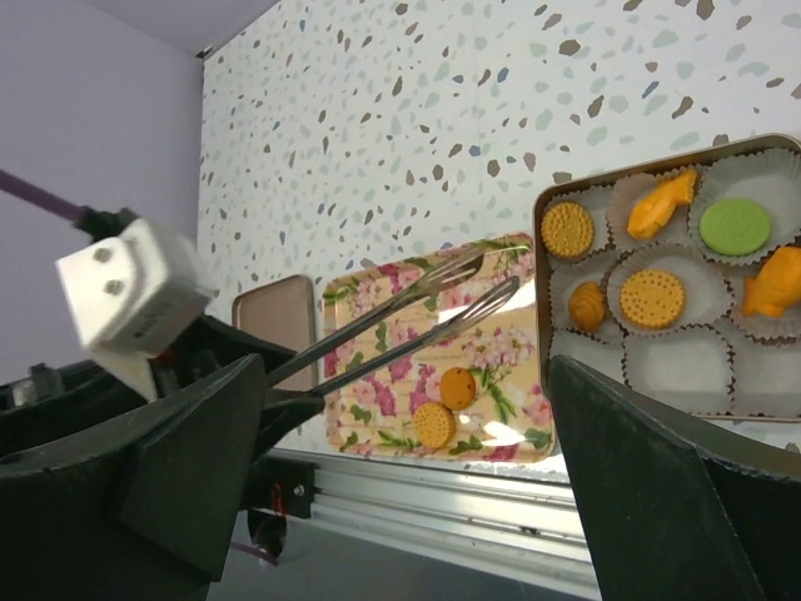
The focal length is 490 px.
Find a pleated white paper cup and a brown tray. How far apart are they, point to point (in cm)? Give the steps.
Pleated white paper cup: pixel (766, 178), depth ≈ 34.7 cm
Brown tray: pixel (771, 140), depth ≈ 32.7 cm
Offset across the image ≈ 2.3 cm
Depth offset = 34.7 − 32.7 = 2.0 cm
Distance = √(offset across the image² + depth offset²) = √(2.3² + 2.0²) = 3.0 cm
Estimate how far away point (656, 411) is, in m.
0.10
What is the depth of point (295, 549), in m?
0.64
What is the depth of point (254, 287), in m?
0.76
